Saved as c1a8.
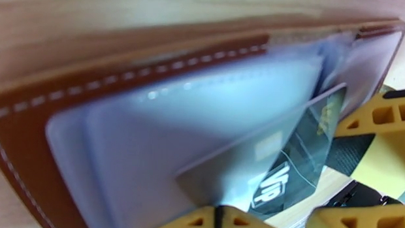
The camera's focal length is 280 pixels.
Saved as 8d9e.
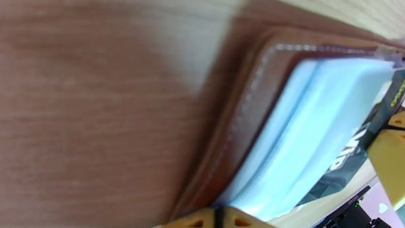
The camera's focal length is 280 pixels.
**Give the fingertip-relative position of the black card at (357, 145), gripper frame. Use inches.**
2.6 inches right, 0.2 inches up, 1.2 inches forward

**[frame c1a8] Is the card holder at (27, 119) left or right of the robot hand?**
Left

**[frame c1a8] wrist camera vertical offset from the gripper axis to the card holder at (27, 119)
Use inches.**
2.4 inches up

